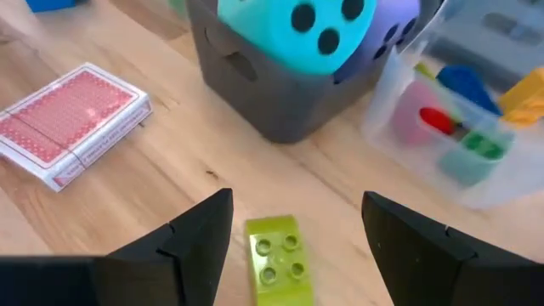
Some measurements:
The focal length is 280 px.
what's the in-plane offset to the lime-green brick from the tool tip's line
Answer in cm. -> That's 0.9cm left and 5.4cm down.
